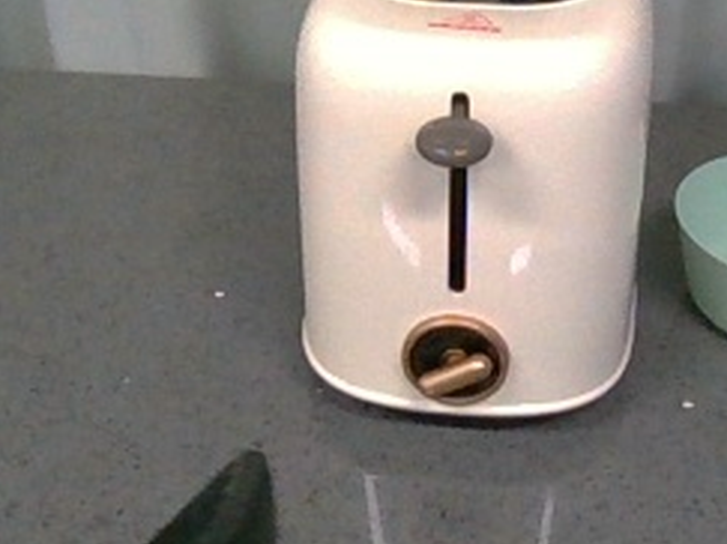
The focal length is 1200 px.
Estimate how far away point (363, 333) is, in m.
0.438
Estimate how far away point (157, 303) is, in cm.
53.7
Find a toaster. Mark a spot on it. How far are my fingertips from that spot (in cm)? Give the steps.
Where the fingertips would meet: pixel (579, 501), depth ~ 10.2 cm
Toaster: pixel (471, 127), depth ~ 37.3 cm
Forward = object depth - fingertip depth = 37.3 - 10.2 = 27.1 cm
Right of the fingertips ~ -1.0 cm
Down from the fingertips ~ -6.0 cm
Distance = sqrt(forward**2 + right**2 + down**2) = sqrt(27.1**2 + (-1.0)**2 + (-6.0)**2) = 27.8 cm
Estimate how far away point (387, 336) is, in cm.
43.4
